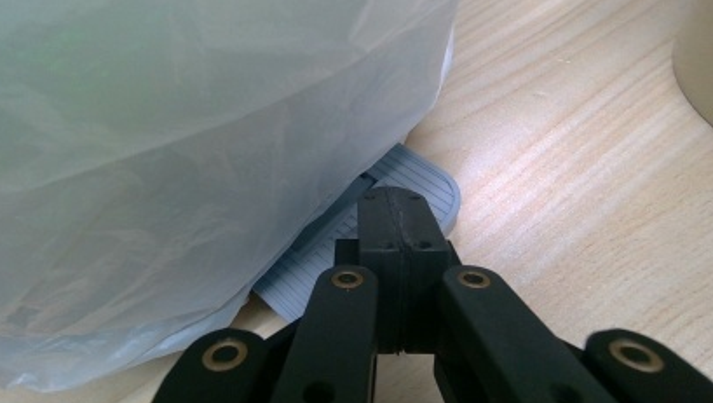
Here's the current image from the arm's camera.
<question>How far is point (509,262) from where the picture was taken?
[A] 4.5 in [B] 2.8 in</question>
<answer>A</answer>
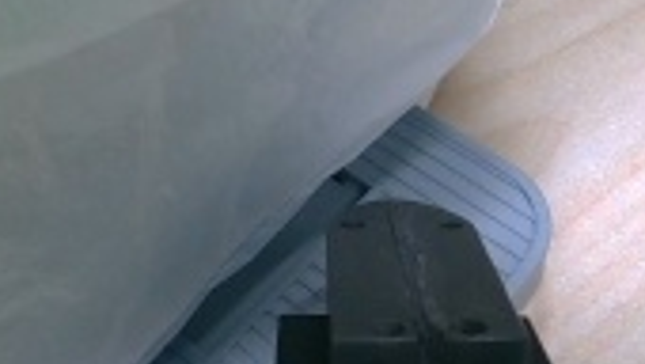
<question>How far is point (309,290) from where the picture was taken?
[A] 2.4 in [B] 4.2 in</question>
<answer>B</answer>
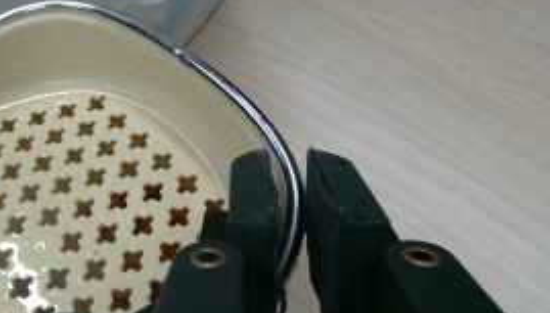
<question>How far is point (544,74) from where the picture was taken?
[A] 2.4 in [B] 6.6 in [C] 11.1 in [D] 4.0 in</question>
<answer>C</answer>
